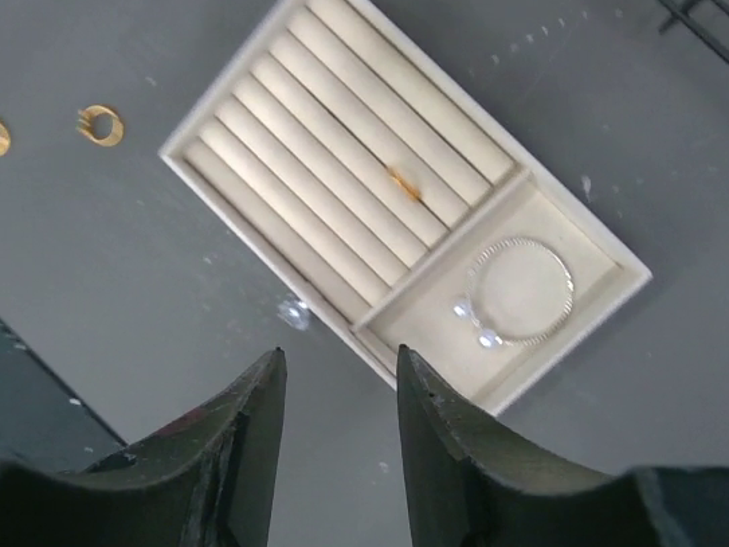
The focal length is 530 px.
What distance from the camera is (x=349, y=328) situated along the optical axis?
11.28 inches

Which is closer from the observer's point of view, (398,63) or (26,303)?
(398,63)

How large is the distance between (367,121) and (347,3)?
0.06 m

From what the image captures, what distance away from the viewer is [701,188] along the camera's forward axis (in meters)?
0.27

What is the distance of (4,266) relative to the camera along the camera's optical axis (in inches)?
13.50

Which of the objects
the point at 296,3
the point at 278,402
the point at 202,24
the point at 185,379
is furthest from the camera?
the point at 185,379

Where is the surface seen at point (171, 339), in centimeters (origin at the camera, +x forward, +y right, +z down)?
(32.9, -12.3, 4.2)

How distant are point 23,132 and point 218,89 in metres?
0.15

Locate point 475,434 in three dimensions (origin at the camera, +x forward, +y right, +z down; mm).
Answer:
(88, 19, 27)

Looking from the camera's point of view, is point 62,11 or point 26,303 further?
point 26,303

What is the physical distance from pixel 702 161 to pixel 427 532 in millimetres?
263

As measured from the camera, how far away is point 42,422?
347mm

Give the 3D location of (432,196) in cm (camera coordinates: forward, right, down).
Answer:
(28.0, 3.6, -4.0)

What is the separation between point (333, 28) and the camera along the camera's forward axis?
280 mm

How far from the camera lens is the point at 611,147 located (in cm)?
27.9

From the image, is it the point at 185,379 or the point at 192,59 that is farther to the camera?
the point at 185,379

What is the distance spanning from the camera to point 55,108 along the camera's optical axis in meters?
0.33

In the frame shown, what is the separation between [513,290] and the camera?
11.37 inches

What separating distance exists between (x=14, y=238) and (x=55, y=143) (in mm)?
70

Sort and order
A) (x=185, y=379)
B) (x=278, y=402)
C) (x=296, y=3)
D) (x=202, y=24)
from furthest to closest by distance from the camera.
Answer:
(x=185, y=379), (x=202, y=24), (x=296, y=3), (x=278, y=402)

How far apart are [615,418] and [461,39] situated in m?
0.22

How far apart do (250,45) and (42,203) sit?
0.18m

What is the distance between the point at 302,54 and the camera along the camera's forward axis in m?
0.28
